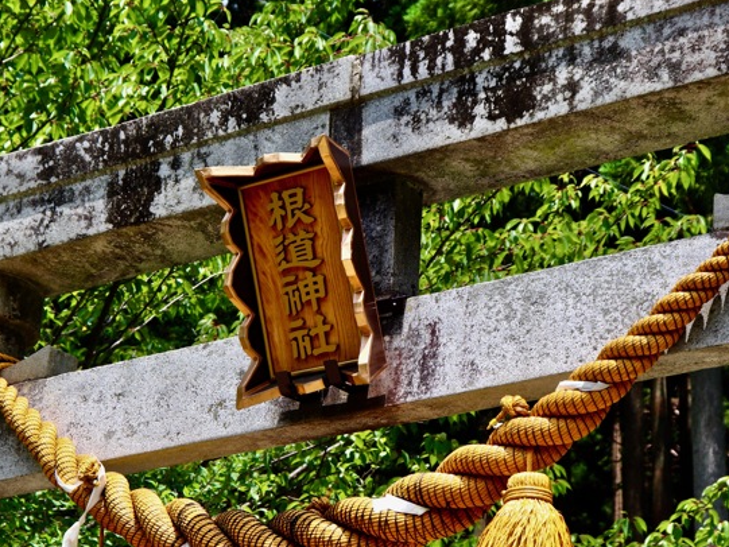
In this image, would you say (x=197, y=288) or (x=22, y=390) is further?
(x=197, y=288)

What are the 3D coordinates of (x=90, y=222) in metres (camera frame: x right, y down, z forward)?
(-0.85, -0.16, 4.53)

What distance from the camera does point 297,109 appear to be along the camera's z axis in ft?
13.9

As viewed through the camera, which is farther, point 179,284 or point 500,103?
point 179,284

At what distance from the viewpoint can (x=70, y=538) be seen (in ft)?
14.0

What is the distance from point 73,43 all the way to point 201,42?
71 cm

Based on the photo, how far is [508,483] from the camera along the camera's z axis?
359 cm

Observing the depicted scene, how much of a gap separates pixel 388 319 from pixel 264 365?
0.37 m

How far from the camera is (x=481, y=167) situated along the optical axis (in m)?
4.08

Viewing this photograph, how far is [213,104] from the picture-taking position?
4.37m

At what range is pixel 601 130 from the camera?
3.85 metres

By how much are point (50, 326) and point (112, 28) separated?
1.77 meters

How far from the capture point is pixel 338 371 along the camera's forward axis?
3.91 meters

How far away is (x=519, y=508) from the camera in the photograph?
349cm

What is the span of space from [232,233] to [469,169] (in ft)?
2.27

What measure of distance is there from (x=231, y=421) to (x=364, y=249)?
63 cm

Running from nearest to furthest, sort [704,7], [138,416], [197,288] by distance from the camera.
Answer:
[704,7] < [138,416] < [197,288]

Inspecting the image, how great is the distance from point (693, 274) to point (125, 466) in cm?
185

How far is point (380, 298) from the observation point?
401cm

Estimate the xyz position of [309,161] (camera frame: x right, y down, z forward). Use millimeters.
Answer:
(-151, -307, 3983)

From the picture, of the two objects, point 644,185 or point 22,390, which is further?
point 644,185

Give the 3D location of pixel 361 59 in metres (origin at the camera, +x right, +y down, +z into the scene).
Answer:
(-0.01, -0.61, 4.17)

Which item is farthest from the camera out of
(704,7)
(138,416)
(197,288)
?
(197,288)
